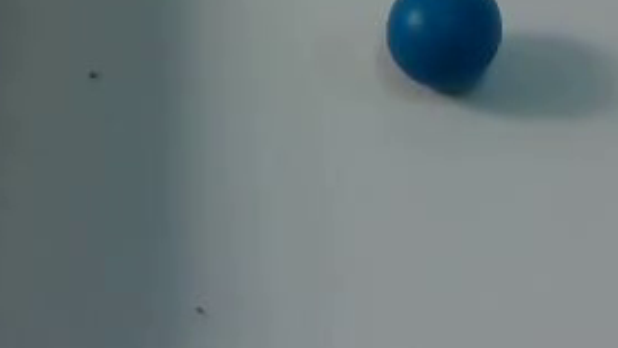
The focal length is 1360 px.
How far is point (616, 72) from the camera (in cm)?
52.7
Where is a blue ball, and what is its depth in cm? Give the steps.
Position in the image: (442, 23)
Edges: (393, 3), (493, 53)
Size in pixels = sqrt((493 - 393)^2 + (53 - 3)^2) = 112 px
Real size ≈ 4.2 cm
Distance from the camera = focal length * real size / size in pixels = 1360 * 4.2 / 112 = 51.0 cm
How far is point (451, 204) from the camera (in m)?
0.489
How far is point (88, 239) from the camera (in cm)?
48.6
